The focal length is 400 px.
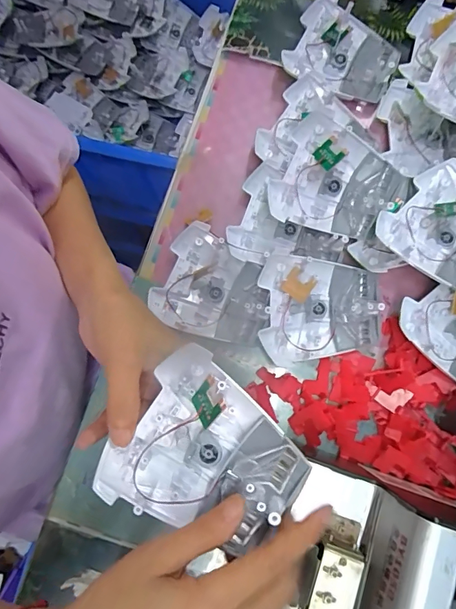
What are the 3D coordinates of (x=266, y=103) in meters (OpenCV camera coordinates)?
(0.041, -0.213, 0.424)

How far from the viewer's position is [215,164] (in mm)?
412

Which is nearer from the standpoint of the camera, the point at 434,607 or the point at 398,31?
the point at 434,607

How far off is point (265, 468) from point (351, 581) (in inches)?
3.52

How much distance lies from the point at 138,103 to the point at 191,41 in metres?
0.146

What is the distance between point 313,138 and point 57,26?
567 mm

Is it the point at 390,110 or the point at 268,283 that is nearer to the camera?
the point at 268,283

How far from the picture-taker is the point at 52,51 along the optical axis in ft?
2.174

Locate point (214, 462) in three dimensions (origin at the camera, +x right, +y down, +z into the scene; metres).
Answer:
(-0.008, 0.098, 0.247)

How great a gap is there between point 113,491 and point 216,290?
0.640 feet

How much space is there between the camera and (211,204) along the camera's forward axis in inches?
15.72

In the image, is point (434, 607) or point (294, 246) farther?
point (294, 246)

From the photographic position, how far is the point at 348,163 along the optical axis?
37.0 cm

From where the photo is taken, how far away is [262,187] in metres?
0.385

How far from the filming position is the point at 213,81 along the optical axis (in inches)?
17.01

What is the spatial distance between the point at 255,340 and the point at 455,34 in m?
0.345

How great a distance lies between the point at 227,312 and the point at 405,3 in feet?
1.313

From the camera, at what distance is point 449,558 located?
20.7 cm

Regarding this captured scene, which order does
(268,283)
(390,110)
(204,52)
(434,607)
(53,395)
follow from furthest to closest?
(204,52) → (390,110) → (268,283) → (53,395) → (434,607)

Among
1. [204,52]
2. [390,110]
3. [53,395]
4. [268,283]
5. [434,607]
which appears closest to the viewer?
[434,607]

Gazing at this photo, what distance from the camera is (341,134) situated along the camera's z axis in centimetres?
35.9

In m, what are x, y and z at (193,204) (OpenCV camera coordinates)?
(-0.034, -0.100, 0.401)

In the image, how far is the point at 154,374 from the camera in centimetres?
25.3
